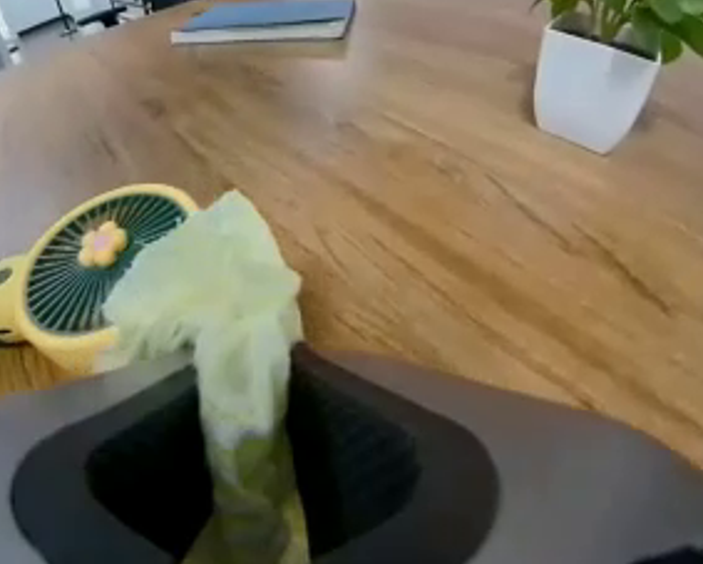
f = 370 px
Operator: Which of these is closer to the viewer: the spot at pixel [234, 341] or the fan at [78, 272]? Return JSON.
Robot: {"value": "spot at pixel [234, 341]"}
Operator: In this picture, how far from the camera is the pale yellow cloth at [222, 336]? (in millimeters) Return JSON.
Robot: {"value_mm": 93}
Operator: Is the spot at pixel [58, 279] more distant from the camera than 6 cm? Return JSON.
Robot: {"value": true}
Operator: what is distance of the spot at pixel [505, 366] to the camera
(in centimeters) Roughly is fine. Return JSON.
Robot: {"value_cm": 15}
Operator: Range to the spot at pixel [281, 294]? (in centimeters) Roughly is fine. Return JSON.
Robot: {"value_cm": 10}
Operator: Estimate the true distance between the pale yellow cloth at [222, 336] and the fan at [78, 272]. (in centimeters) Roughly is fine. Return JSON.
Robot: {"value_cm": 8}
